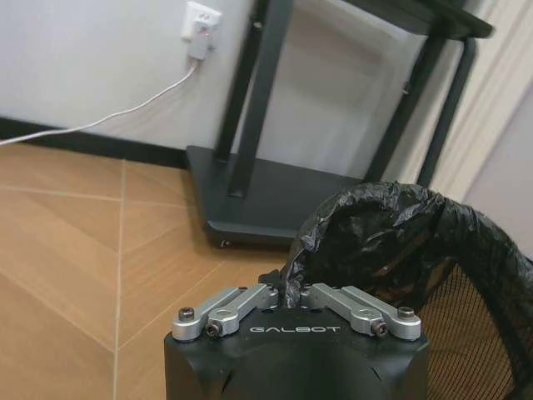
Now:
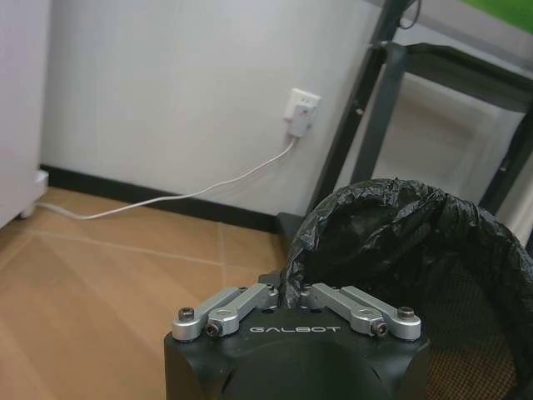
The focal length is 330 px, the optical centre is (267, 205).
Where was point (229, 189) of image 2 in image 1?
[128, 121]
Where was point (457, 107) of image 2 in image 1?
[365, 30]
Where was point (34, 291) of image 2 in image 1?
out of view
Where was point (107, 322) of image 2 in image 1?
out of view
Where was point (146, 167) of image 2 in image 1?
[20, 95]
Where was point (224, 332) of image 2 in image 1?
moved
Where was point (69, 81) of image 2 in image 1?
out of view
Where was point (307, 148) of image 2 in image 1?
[212, 73]
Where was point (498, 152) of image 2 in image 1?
[405, 79]
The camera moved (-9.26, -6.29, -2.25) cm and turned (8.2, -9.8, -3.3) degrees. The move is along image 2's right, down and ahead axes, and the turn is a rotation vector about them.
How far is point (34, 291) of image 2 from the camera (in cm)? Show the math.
In image 1: out of view, so can't triangulate
Estimated depth ~ 54.5 cm
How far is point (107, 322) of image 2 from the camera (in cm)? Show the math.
In image 1: out of view, so can't triangulate
Estimated depth ~ 53.1 cm
